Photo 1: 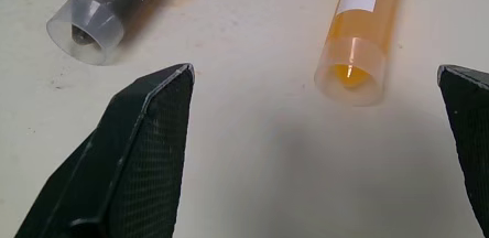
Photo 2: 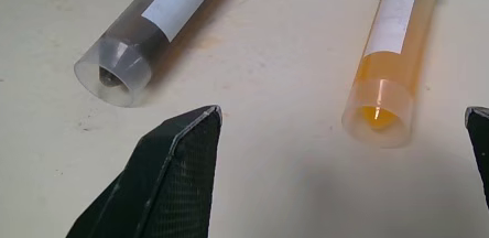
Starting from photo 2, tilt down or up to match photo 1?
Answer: down
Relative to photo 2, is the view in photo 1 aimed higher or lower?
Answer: lower
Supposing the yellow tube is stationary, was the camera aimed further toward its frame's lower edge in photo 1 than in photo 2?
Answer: yes
